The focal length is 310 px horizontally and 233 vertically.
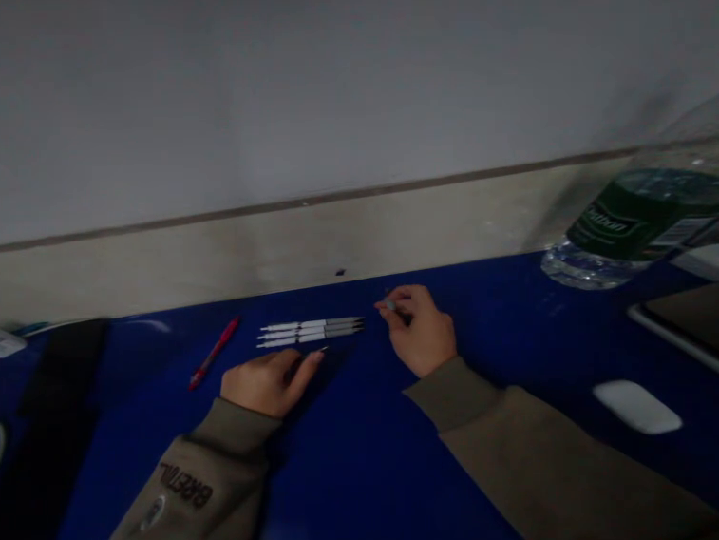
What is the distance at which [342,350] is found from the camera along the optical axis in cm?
39.4

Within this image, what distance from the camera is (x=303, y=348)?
38.8 cm

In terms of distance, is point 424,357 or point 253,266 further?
point 253,266

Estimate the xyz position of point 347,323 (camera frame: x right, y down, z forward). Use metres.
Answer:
(-0.017, 0.096, 0.416)

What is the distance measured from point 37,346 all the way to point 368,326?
49.3 centimetres

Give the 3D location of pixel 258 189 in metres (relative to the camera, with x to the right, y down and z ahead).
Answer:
(-0.116, -0.122, 0.348)

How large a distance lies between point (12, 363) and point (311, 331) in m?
0.444

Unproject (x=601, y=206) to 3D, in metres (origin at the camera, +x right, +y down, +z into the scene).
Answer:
(0.274, -0.096, 0.428)

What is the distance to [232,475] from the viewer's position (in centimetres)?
23.6

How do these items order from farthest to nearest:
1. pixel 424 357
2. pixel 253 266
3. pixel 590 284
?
pixel 590 284 → pixel 253 266 → pixel 424 357

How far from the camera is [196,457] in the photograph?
23.4cm

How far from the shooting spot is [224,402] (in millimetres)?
286

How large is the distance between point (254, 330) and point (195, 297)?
131 millimetres

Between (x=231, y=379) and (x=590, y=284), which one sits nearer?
(x=231, y=379)

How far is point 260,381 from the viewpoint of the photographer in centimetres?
27.9

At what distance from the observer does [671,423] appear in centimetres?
33.1

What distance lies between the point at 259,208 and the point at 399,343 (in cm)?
25.8

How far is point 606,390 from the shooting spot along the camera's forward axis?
0.360 meters

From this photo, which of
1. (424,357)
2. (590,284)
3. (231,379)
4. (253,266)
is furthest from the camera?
(590,284)

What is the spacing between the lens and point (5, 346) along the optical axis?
0.357 metres

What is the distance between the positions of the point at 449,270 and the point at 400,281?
0.280ft

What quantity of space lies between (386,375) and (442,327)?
4.22 inches
